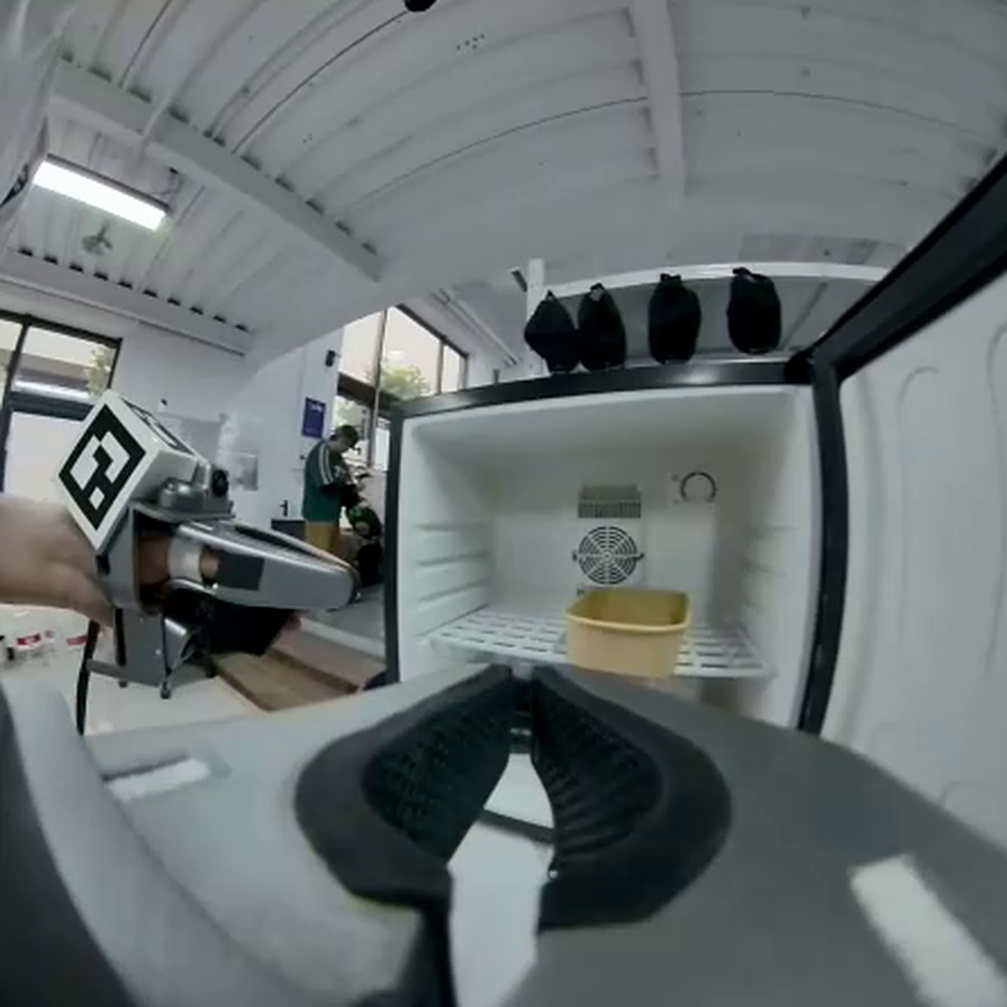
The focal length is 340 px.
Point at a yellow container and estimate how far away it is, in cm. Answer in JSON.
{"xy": [630, 630], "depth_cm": 26.5}
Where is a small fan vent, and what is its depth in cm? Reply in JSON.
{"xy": [612, 553], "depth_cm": 45.9}
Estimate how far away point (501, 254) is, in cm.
186.0
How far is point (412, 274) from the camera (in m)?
2.00
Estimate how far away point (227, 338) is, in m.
2.46
